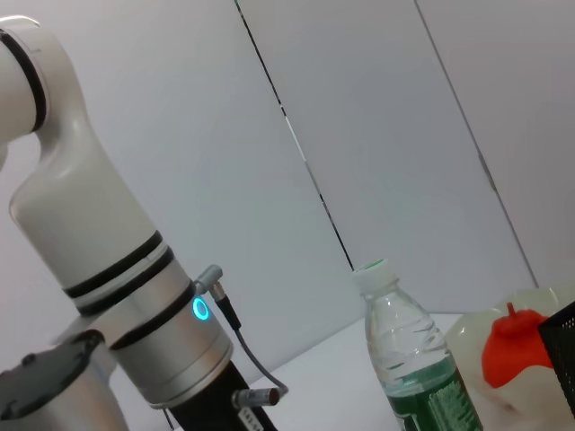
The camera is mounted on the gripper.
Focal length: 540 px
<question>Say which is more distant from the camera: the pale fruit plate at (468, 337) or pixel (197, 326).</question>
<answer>The pale fruit plate at (468, 337).</answer>
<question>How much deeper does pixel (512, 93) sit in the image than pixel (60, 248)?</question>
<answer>0.245 meters.</answer>
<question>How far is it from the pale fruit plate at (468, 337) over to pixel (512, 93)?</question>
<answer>0.261 meters.</answer>
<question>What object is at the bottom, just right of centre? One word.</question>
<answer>Bottle</answer>
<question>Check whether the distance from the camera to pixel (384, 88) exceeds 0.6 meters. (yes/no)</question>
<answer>Yes.</answer>
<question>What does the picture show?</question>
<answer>A white and silver robot arm with a glowing blue light is beside a clear plastic bottle with a green label, with a red fruit-like object in a pale dish and a black object at the right, against a pale panelled wall.</answer>
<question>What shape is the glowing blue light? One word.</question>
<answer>Ring</answer>
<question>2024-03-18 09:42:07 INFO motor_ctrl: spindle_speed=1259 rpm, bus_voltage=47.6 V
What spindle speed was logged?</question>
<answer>The logged spindle speed was 1259 rpm.</answer>
